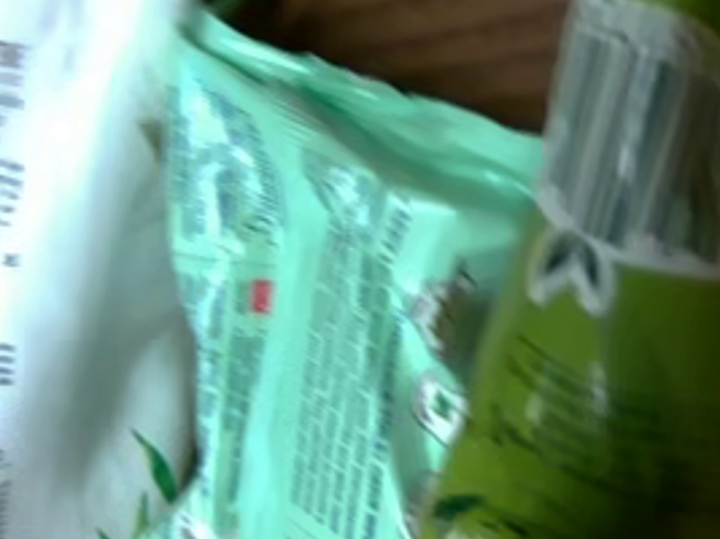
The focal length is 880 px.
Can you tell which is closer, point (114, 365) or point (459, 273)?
point (459, 273)

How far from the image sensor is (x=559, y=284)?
0.247 feet

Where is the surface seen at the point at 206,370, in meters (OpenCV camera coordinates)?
(-0.024, 0.016, 0.147)

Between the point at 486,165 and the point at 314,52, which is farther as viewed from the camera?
the point at 314,52

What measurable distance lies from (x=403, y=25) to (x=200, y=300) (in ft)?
0.18

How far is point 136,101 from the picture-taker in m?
0.15

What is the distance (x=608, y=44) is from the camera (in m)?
0.07

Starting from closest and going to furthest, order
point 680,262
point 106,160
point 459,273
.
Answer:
point 680,262 → point 459,273 → point 106,160

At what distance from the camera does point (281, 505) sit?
0.15m

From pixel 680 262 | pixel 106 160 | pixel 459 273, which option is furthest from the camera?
pixel 106 160

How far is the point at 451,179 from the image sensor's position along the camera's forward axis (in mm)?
113

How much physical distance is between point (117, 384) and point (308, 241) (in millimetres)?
68

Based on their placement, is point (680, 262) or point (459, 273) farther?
point (459, 273)

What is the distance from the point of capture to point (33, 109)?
0.518 ft

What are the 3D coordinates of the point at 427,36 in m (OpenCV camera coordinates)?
(0.012, -0.039, 0.148)

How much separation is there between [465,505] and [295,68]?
68 mm

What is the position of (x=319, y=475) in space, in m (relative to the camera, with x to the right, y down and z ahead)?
(-0.006, 0.032, 0.137)

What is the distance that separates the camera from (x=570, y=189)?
2.86 inches

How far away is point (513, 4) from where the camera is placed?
0.449 ft

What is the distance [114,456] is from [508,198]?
11.0 centimetres

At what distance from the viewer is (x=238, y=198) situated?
136 mm

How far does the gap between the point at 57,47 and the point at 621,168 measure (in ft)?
0.37

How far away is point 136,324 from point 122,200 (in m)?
0.03
